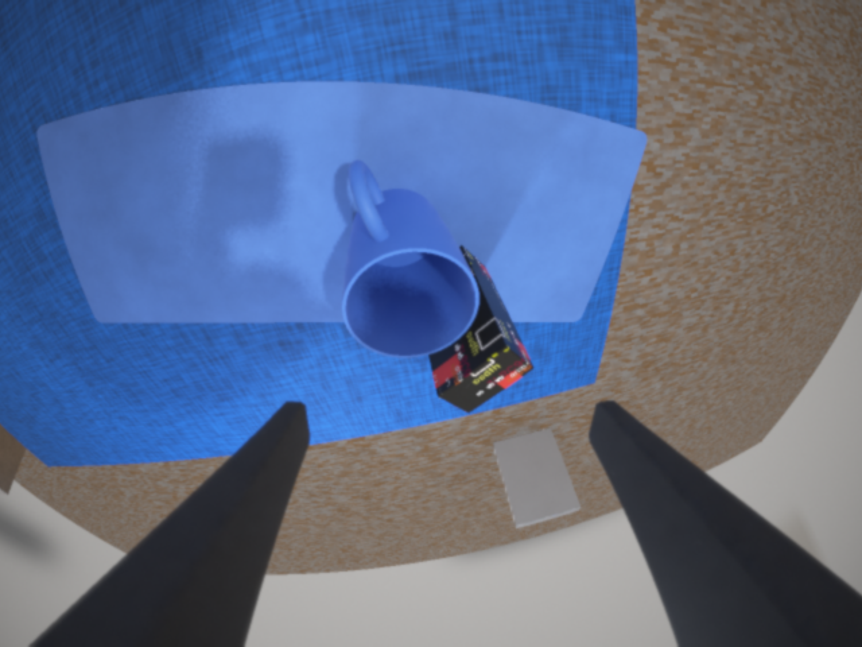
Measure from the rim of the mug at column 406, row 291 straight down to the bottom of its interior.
11 cm
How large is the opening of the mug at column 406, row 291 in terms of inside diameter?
8 cm
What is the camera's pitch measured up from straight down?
42°
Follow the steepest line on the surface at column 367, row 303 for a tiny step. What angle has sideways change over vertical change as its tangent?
2°
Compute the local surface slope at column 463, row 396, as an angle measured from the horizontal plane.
0°
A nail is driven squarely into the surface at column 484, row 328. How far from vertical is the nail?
90°
